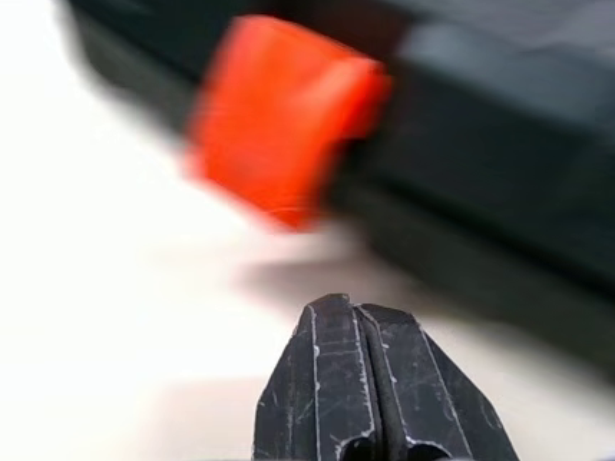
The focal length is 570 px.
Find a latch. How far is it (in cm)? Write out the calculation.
Pixel: (278, 113)
Opposite edges: (239, 200), (322, 35)
Apparent size = √((322 − 239)² + (200 − 35)²) = 185 px
Actual size ≈ 3.7 cm
Depth = focal length × actual size / apparent size = 570 × 3.7 / 185 = 11.4 cm
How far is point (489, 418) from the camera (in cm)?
6.6
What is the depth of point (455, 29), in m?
0.100
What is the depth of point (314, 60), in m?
0.112
